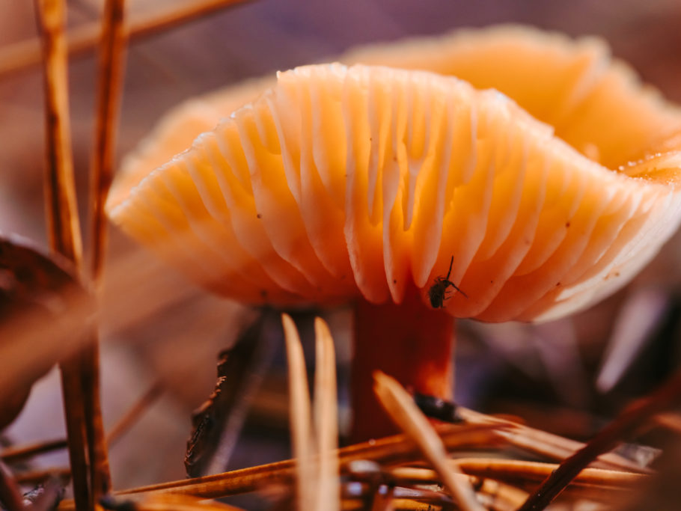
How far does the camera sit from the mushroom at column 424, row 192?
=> 3.4 cm
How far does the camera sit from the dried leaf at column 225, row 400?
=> 4.6 cm
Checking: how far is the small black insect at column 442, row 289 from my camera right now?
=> 3.6 cm
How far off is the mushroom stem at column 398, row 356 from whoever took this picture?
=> 4.1 cm
